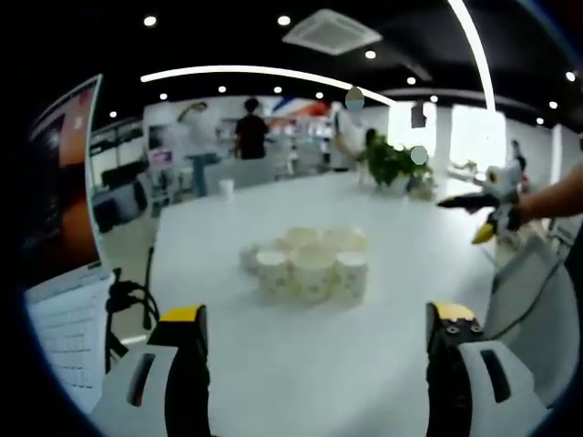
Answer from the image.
[request] Suppose the green plant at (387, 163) and the paper cup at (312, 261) were shifted, keeping their distances from the camera, so it looked straight through both. Which would be in front, the paper cup or the green plant?
[reply] the paper cup
[request] Which side of the frame, left or right, holds the green plant?
[reply] right
[request] Ranked by vertical place in the image, with rank 1 nearest the top edge, which of the green plant or the paper cup has the higher-numbered rank?
[reply] the paper cup
[request] Measured horizontally, which side edge of the photo is a shorter distance from the green plant: left or right?
[reply] right
[request] Turn the image upside down: which of the paper cup or the green plant would now appear lower?
[reply] the green plant
